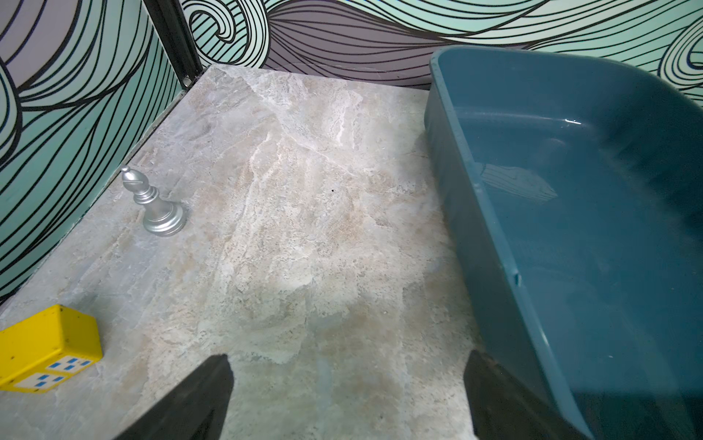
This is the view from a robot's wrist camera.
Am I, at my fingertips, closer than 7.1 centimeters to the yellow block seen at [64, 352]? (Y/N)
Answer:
N
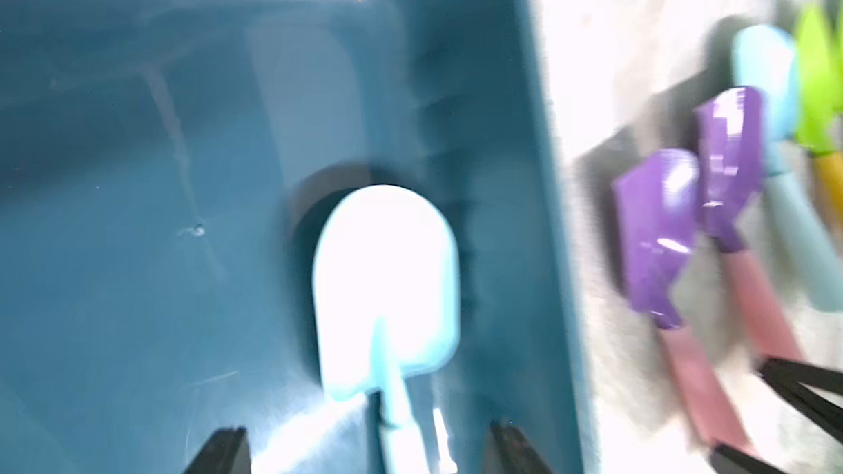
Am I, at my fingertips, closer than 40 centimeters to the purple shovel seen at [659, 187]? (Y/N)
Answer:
Y
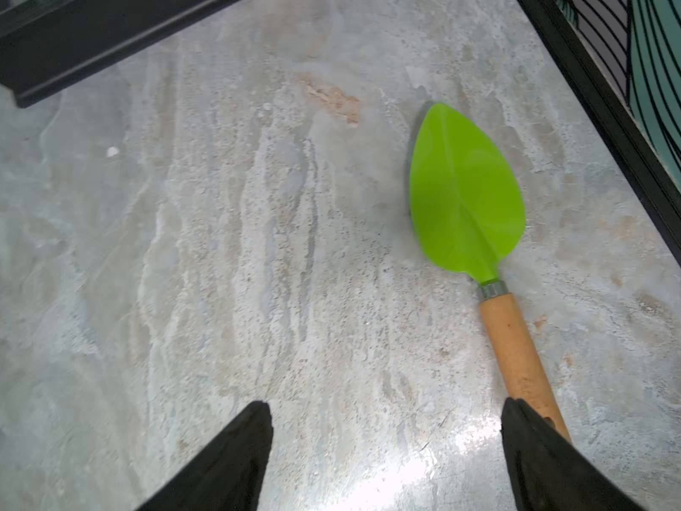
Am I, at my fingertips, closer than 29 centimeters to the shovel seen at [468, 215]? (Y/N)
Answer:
Y
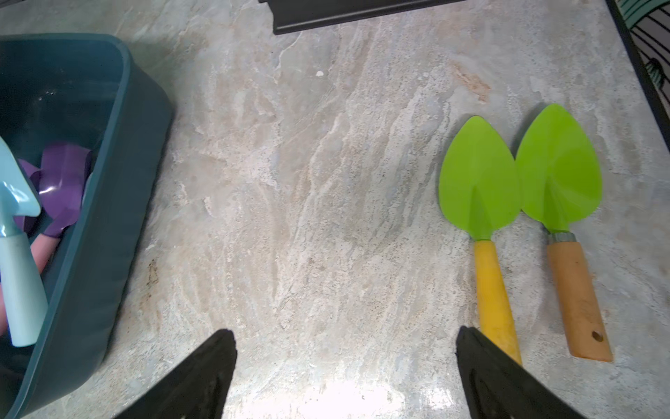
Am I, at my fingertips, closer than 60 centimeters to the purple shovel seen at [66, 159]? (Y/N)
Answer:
Y
